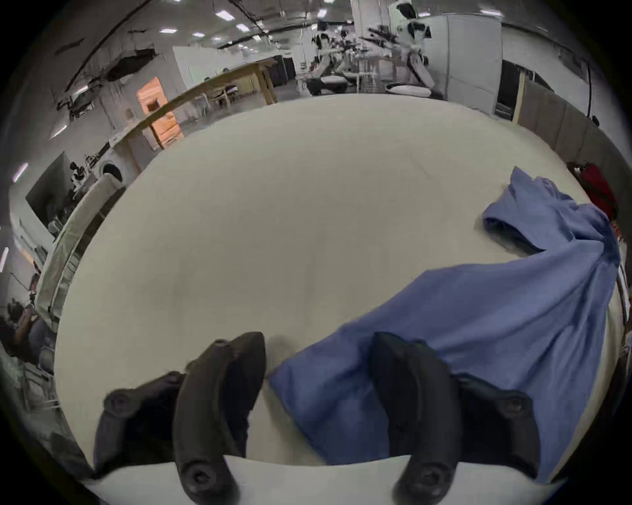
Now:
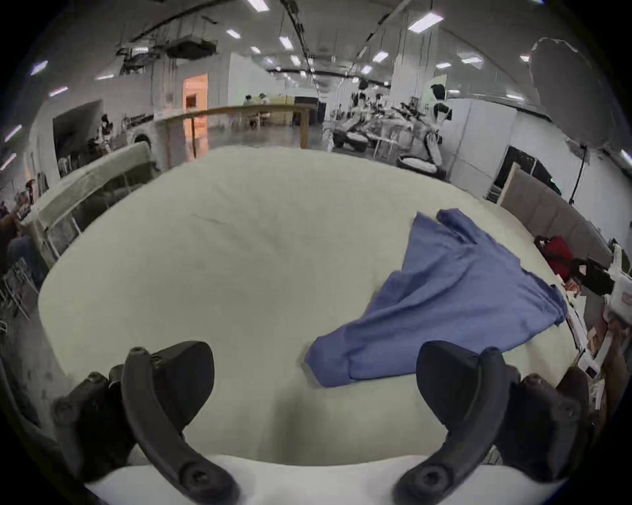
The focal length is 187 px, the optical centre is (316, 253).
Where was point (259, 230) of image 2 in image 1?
[154, 275]
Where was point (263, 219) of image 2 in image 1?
[162, 248]
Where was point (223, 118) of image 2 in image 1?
[189, 108]
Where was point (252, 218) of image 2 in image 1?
[154, 250]
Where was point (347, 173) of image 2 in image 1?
[306, 115]
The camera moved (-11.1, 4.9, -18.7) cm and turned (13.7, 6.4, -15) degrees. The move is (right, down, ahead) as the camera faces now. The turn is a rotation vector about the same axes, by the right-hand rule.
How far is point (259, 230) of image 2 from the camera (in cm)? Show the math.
Match in image 1: (154, 275)
Lens distortion: too large to triangulate
Estimated depth: about 32.6 cm
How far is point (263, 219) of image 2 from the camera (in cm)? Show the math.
Match in image 1: (162, 248)
Lens distortion: too large to triangulate
Estimated depth: about 35.5 cm
